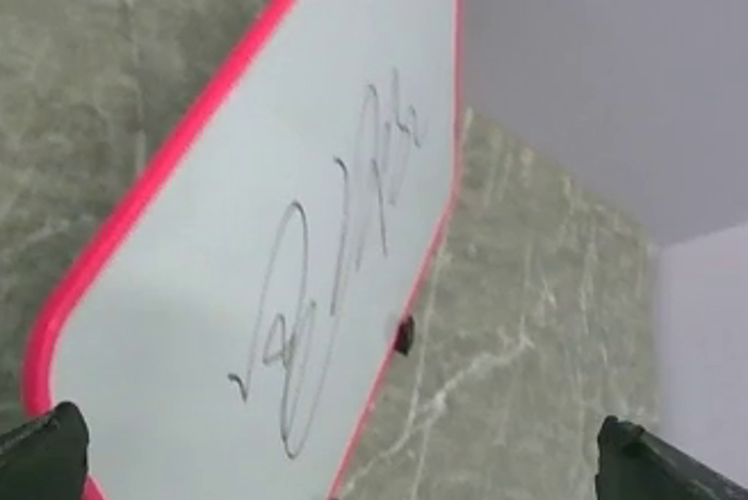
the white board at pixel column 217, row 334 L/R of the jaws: left
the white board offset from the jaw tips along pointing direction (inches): 4.9
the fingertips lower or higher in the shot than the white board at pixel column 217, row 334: lower
